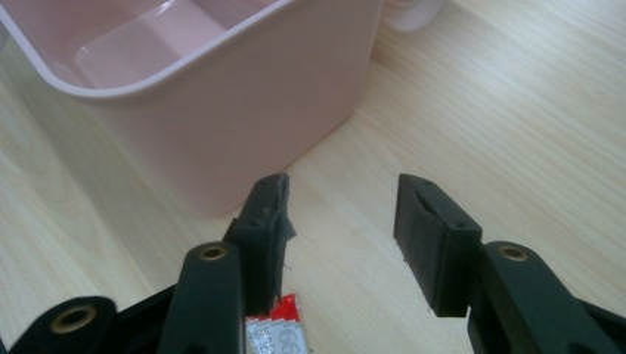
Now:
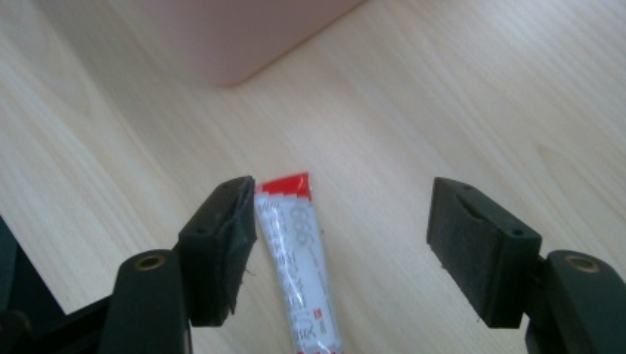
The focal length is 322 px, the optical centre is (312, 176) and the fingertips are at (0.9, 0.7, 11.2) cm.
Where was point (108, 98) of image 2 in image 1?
[116, 236]
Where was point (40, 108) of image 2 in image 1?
[57, 251]
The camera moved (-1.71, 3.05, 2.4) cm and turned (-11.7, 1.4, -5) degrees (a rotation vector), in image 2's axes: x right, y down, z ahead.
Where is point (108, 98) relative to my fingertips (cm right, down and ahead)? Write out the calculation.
Match in image 1: (116, 236)
Lens distortion: small
Without the rotation = (116, 236) rotated by (11.7, -1.4, 5) degrees = (106, 152)
Shift in y = 152 - 98 = 54 px
Pixels from centre = 152 - 176 = -24 px
Depth = (focal length * move down - pixels from centre * move ahead) / shift = (322 * 3.05 - (-24) * 2.4) / 54 = (982.1 - (-57.6)) / 54 = 1039.7 / 54 = 19.3 cm
Right of the camera ≈ -12.4 cm
Down from the camera ≈ -4.8 cm
Offset = (right, down, depth) - fingertips = (-12.4, -4.8, 19.3) - (0.9, 0.7, 11.2) = (-13.3, -5.5, 8.1) cm
Between the fingers? no
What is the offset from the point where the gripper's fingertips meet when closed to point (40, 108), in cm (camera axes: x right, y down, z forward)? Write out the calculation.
Match in image 1: (57, 251)
Lens distortion: small
Without the rotation = (57, 251) rotated by (11.7, -1.4, 5) degrees = (46, 162)
Shift in y = 162 - 108 = 54 px
Pixels from centre = 162 - 176 = -14 px
Depth = (focal length * move down - pixels from centre * move ahead) / shift = (322 * 3.05 - (-14) * 2.4) / 54 = (982.1 - (-33.6)) / 54 = 1015.7 / 54 = 18.8 cm
Right of the camera ≈ -16.0 cm
Down from the camera ≈ -4.1 cm
Offset = (right, down, depth) - fingertips = (-16.0, -4.1, 18.8) - (0.9, 0.7, 11.2) = (-16.9, -4.8, 7.6) cm
Between the fingers? no
